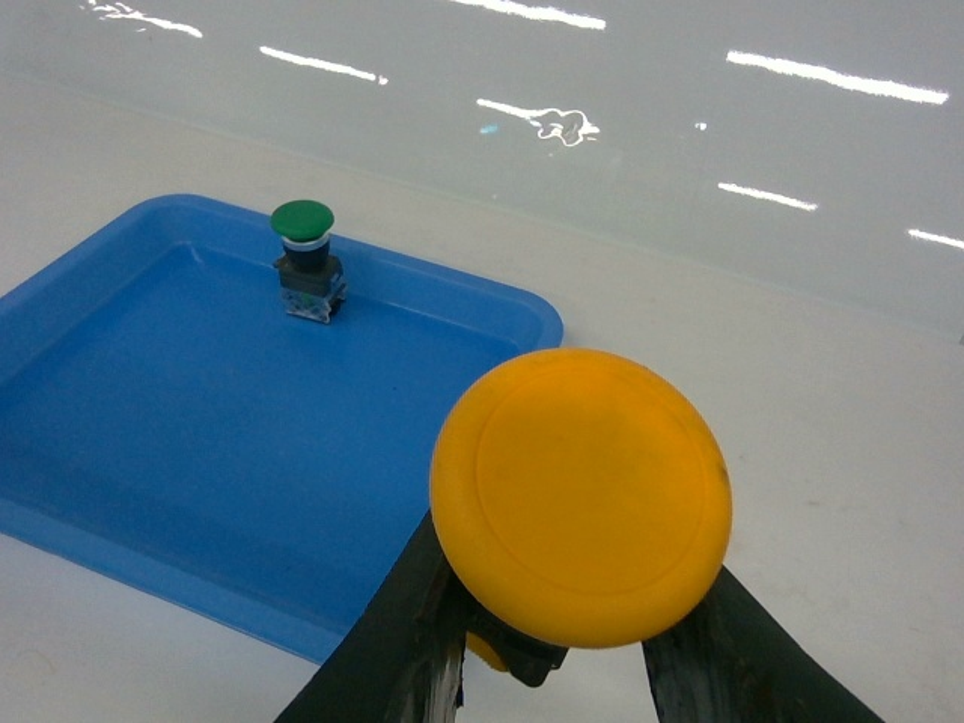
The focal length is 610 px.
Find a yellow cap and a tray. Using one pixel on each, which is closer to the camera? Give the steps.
Yellow cap: pixel (580, 485), depth: about 7.1 cm
Tray: pixel (219, 451), depth: about 34.0 cm
Comparison: 7.1 < 34.0
Closer to the camera: yellow cap
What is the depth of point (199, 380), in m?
0.373
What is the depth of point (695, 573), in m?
0.068
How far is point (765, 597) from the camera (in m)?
0.319
